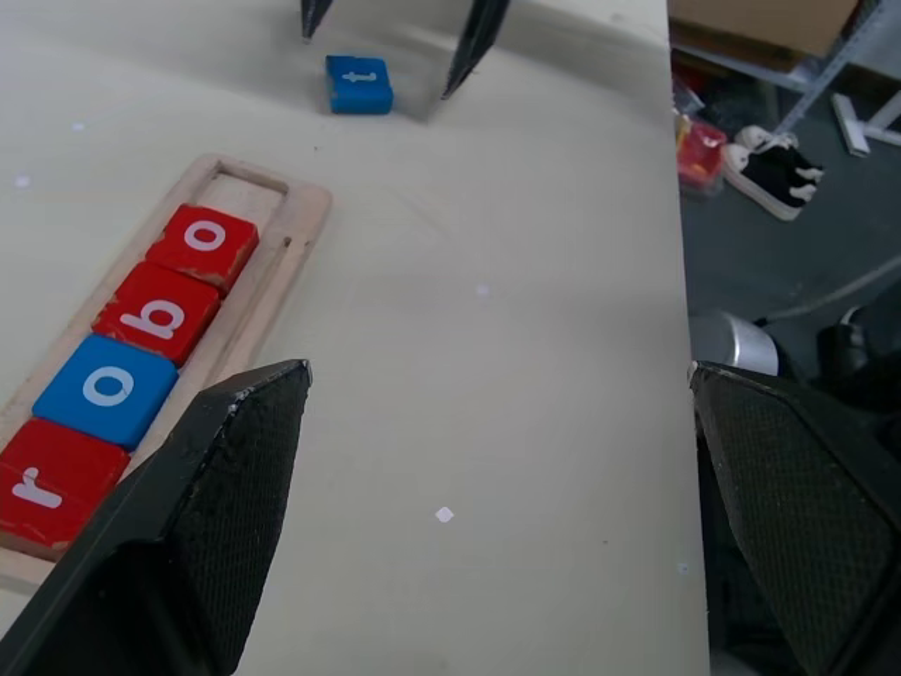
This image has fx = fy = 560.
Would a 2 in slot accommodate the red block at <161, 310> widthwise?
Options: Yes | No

Yes

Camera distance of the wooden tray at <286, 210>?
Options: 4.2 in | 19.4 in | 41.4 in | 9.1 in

9.1 in

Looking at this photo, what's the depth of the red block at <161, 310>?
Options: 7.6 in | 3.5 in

7.6 in

